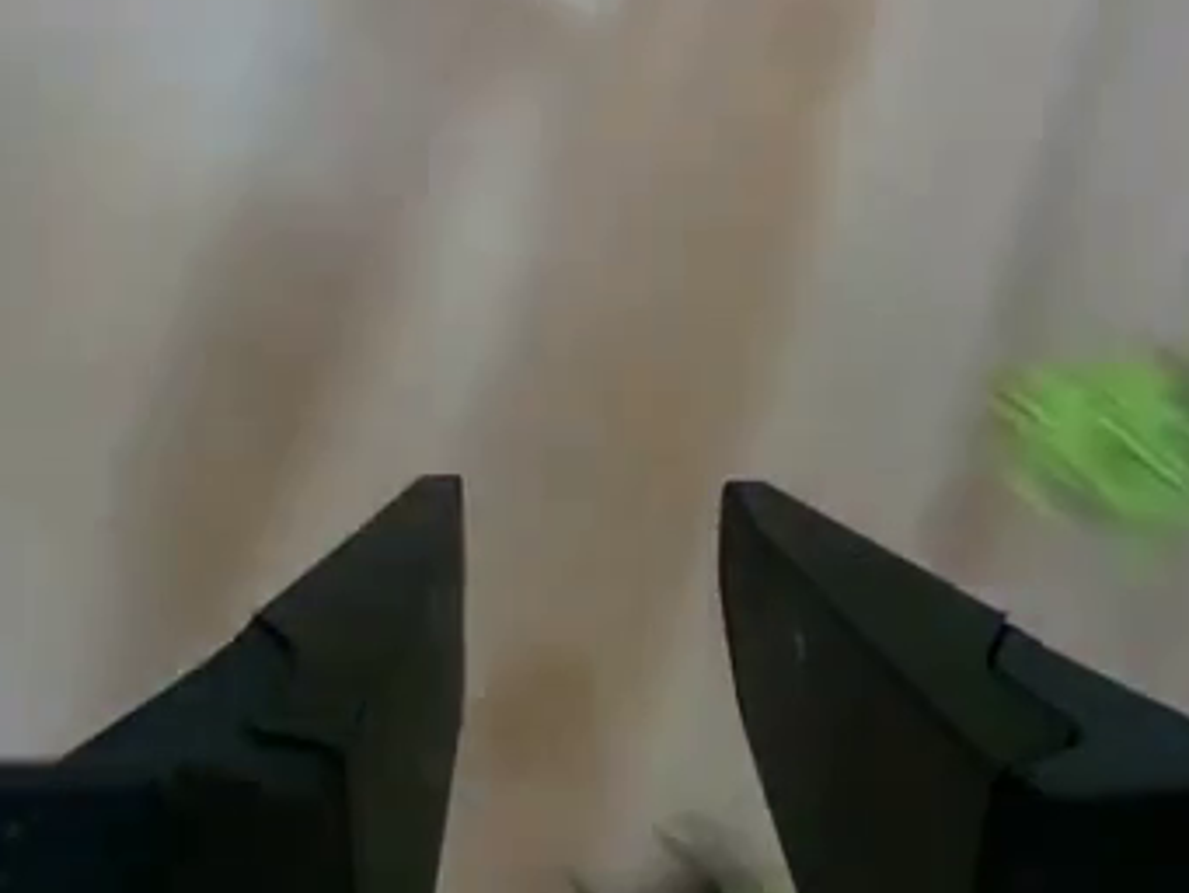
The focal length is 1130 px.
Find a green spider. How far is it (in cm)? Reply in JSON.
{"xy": [1114, 434], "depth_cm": 20.3}
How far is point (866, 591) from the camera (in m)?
0.08
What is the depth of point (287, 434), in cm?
15.1
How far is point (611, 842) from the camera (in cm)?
18.0
